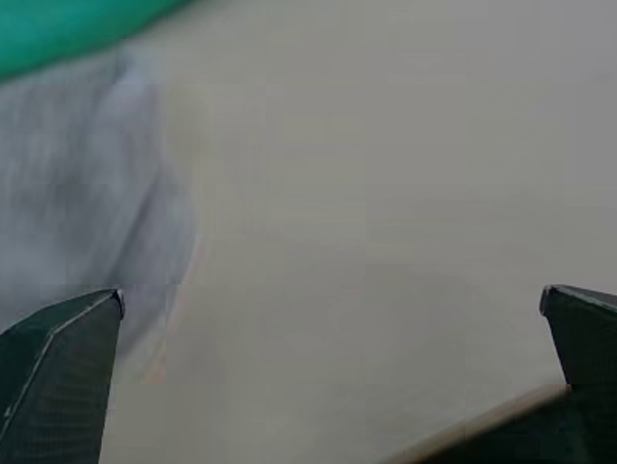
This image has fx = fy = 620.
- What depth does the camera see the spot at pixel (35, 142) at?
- Maybe 17.5 centimetres.
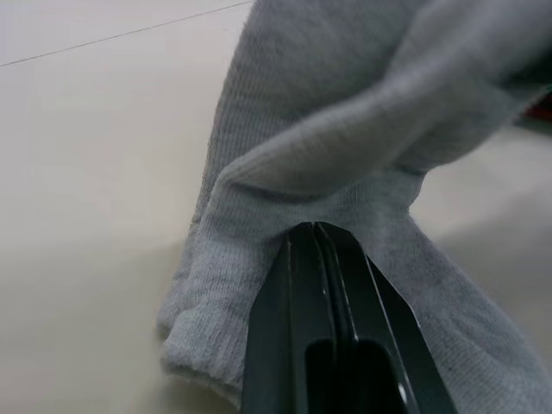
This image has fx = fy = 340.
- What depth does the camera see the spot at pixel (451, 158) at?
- Maybe 9.7 centimetres.
